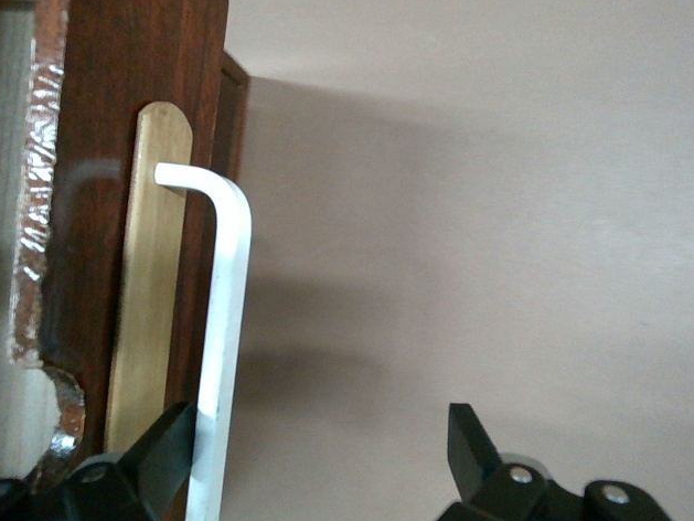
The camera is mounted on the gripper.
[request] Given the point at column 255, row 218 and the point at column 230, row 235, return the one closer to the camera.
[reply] Of the point at column 255, row 218 and the point at column 230, row 235, the shallower in depth is the point at column 230, row 235.
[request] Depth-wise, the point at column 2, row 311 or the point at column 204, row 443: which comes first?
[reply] Of the two, the point at column 2, row 311 and the point at column 204, row 443, the one nearest the camera is the point at column 204, row 443.
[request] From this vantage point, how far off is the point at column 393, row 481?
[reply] Seen from the camera, the point at column 393, row 481 lies at a depth of 277 millimetres.
